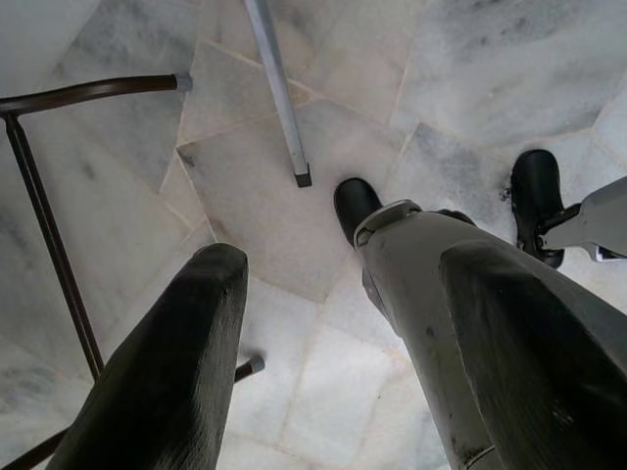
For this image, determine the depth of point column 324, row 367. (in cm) ~68.3 centimetres
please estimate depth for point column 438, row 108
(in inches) ~23.9 inches
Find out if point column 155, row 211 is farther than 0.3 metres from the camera Yep
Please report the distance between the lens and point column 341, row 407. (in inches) ~27.5 inches
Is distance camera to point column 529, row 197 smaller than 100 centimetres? Yep
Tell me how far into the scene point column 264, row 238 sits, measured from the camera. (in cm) ~64.6 centimetres
